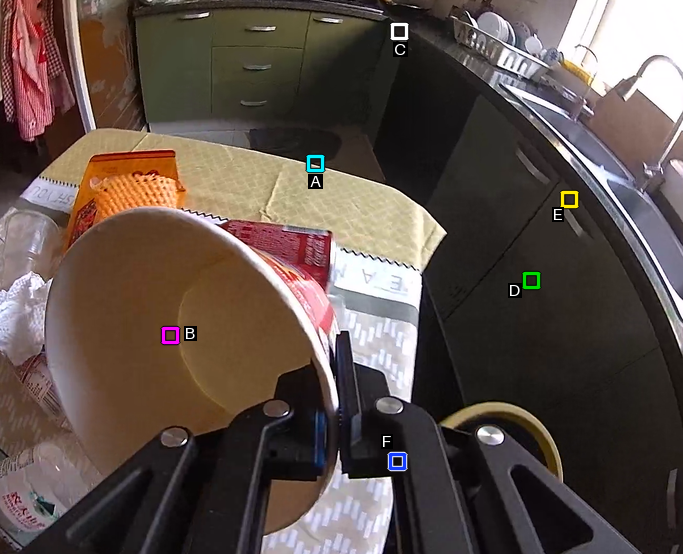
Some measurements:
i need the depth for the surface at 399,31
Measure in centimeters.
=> 117.6
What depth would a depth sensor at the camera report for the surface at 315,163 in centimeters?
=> 156.0
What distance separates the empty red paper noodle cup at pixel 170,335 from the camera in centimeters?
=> 15.2
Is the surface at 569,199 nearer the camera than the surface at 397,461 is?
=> no
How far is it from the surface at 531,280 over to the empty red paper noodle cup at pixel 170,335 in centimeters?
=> 76.3
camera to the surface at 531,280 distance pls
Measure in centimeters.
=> 68.3
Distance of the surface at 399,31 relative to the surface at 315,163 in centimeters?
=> 80.0
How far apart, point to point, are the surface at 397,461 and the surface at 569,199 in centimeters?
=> 70.6
